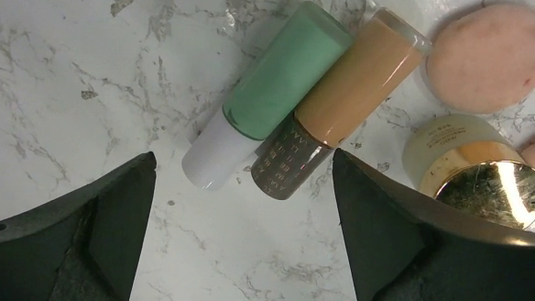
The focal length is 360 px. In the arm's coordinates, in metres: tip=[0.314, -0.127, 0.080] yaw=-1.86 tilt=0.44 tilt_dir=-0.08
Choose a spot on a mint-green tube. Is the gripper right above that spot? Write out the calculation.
Mint-green tube: pixel (311, 40)
Spot straight below the gripper: (251, 115)
Gap right in the picture ≈ 0.028 m
Gap up in the picture ≈ 0.039 m
Picture right, in the arm's axes = (cos(yaw), sin(yaw)) = (cos(-1.86), sin(-1.86)) = (-0.285, -0.958)
Picture up, in the arm's axes = (-sin(yaw), cos(yaw)) = (0.958, -0.285)
Move = gap right × picture right + gap up × picture up = 0.028 × (-0.285, -0.958) + 0.039 × (0.958, -0.285) = (0.029, -0.038) m
Target = tip + move = (0.314, -0.127) + (0.029, -0.038) = (0.343, -0.165) m
Length of the move = √(0.029² + (-0.038)²) = 0.048 m
Lined up (within 0.02 m)? 0.048 ≥ 0.02, so no
